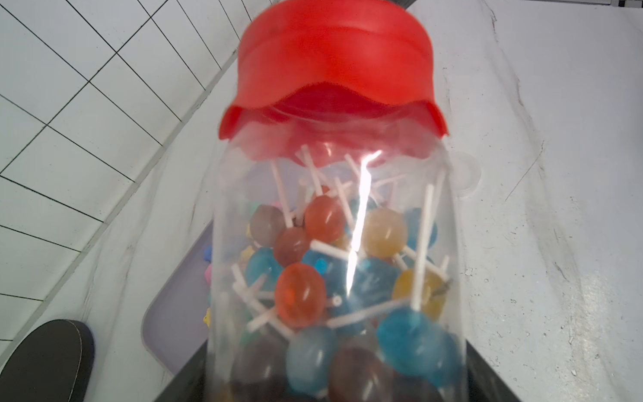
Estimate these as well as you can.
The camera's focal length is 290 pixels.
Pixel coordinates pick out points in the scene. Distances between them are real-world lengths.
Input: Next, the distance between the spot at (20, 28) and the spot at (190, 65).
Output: ~23.2 centimeters.
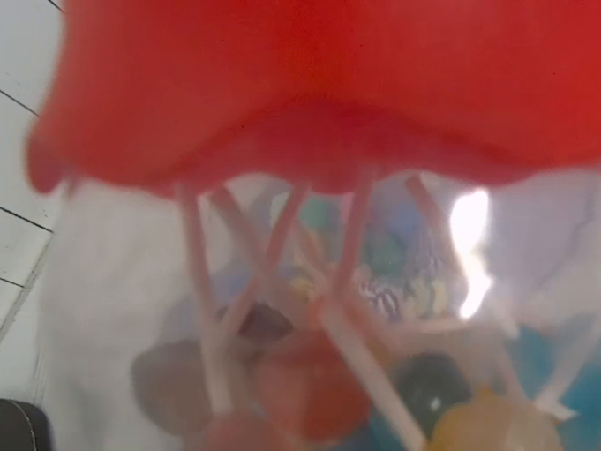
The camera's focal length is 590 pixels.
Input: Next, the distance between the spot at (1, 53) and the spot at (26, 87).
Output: ~2.8 centimeters.
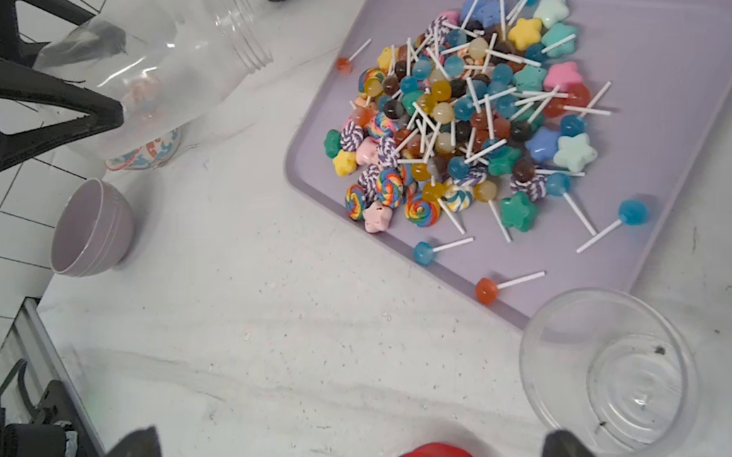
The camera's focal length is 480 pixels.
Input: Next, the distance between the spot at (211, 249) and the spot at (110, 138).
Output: ~24.3 centimeters.
